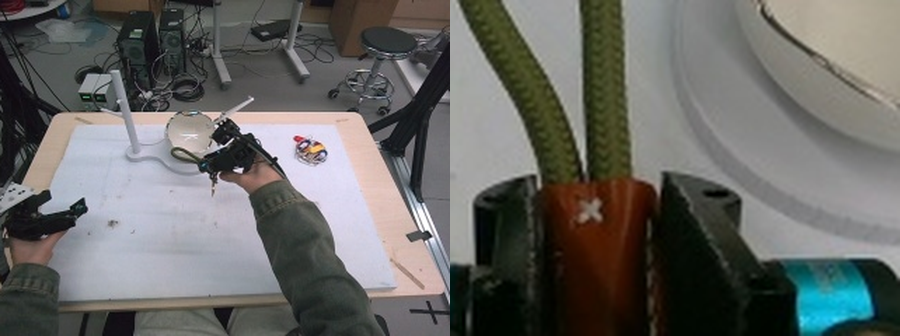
[request] How far is it from the point at (571,21) over to the key strap at (594,292) in centimetres? Just the number.
[reply] 23.6
[request] For the log: distance between the point at (788,98) and the point at (619,192) in centimetres? Just the number.
[reply] 19.3
[request] Say whether the key strap at (594,292) is located less than 20 cm from the camera that shot this. Answer yes or no.
[reply] yes
[request] What's the front-to-back distance from the point at (866,321) to the point at (869,195), relative to the camera in centimetres? Just the number.
[reply] 19.7
[request] The point at (571,21) is less than 20 cm from camera, true? Answer yes or no.
[reply] no
[request] between the point at (720,95) and the point at (561,289) which is further from camera
[reply] point at (720,95)
[request] What's the range from the camera to the point at (619,192) in centimetres? Just the number.
[reply] 10.6
